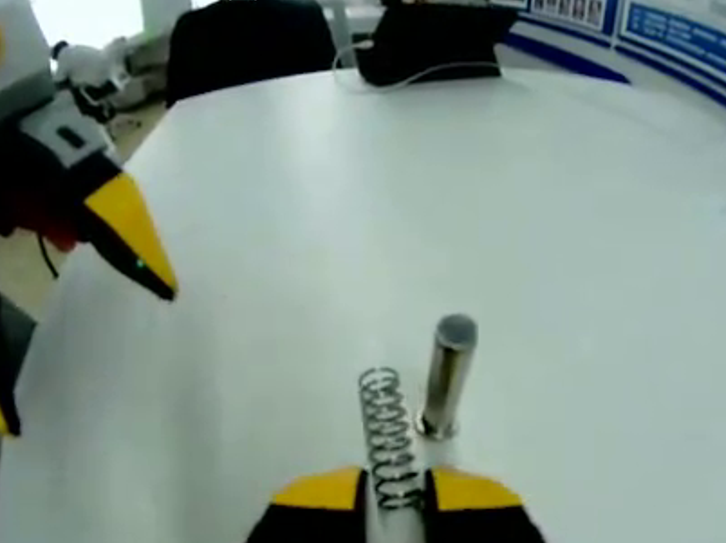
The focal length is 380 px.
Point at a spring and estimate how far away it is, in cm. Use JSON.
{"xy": [381, 395], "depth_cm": 14.6}
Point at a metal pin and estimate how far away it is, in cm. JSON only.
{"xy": [454, 345], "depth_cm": 9.4}
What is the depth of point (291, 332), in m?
0.168
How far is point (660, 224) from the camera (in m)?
0.242
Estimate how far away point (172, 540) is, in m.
0.098
